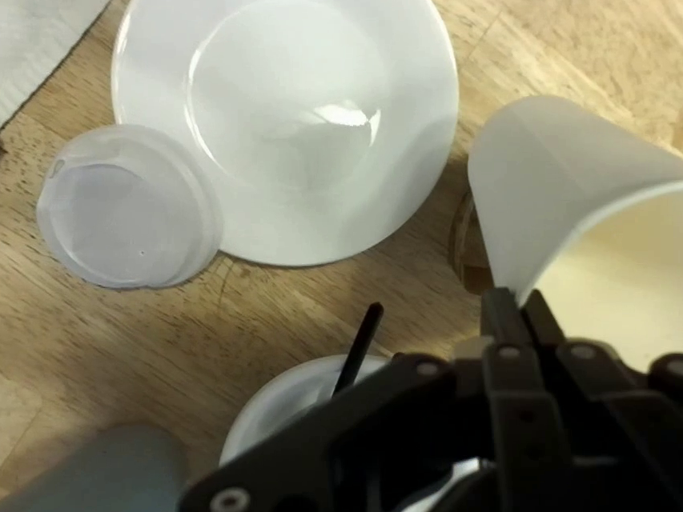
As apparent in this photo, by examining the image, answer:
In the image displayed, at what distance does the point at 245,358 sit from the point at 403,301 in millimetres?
96

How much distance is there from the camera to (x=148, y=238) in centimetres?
30.1

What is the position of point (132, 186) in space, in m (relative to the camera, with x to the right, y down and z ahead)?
(-0.099, -0.033, 0.295)

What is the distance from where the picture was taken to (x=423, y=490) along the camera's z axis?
118 mm

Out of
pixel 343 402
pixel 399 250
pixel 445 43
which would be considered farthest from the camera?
pixel 399 250

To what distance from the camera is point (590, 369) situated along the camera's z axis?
117 millimetres

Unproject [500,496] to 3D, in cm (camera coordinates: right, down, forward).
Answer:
(2.2, 3.3, 7.8)

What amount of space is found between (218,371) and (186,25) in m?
0.19

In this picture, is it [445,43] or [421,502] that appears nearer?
[421,502]

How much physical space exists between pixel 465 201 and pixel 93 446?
232 mm

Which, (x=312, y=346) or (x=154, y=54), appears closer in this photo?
(x=154, y=54)

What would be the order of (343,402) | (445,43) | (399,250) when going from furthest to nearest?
(399,250) → (445,43) → (343,402)

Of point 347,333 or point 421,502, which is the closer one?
point 421,502

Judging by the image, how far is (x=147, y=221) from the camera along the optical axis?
0.30 m

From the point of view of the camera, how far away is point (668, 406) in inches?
3.73

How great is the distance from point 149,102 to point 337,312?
148 mm

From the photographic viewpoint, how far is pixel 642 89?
311mm

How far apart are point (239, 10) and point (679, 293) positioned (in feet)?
0.80

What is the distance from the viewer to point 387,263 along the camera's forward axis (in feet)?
1.10

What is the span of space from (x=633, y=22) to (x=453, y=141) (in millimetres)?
118

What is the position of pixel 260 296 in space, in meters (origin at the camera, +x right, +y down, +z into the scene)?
(-0.045, 0.023, 0.340)

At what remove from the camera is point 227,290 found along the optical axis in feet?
1.12

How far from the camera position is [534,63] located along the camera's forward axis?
31.1cm
